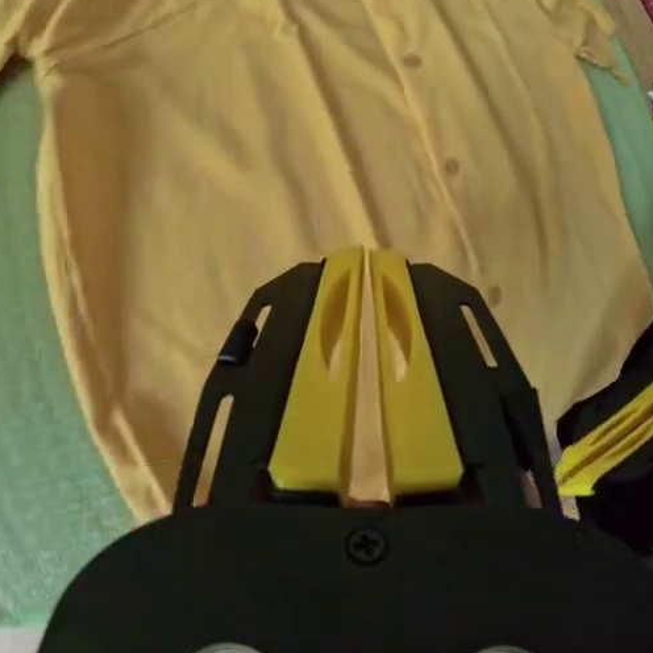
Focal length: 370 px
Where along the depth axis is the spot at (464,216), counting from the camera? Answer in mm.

Its depth is about 245 mm.

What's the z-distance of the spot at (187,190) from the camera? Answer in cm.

It's roughly 18 cm from the lens.

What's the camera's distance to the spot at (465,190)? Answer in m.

The spot at (465,190) sits about 0.25 m away.

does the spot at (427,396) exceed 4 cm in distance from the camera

Yes.

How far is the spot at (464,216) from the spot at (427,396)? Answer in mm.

Just about 207 mm.

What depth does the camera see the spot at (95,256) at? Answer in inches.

It's 7 in away.

